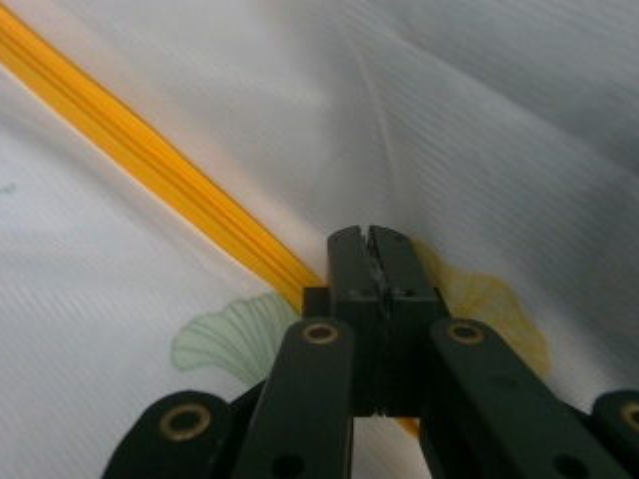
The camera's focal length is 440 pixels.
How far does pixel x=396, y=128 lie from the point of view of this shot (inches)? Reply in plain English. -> The z-distance from the camera to pixel x=396, y=128 is 3.7in.
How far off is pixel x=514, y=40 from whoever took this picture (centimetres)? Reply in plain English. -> Pixel x=514, y=40 lies at roughly 7.8cm from the camera.
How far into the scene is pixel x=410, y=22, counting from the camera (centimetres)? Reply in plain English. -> Pixel x=410, y=22 appears at a camera distance of 8.5cm.
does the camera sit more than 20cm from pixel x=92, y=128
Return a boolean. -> False
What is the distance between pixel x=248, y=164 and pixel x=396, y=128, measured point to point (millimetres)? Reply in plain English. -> The direct distance between pixel x=248, y=164 and pixel x=396, y=128 works out to 39mm.
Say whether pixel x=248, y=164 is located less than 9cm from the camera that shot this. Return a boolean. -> False
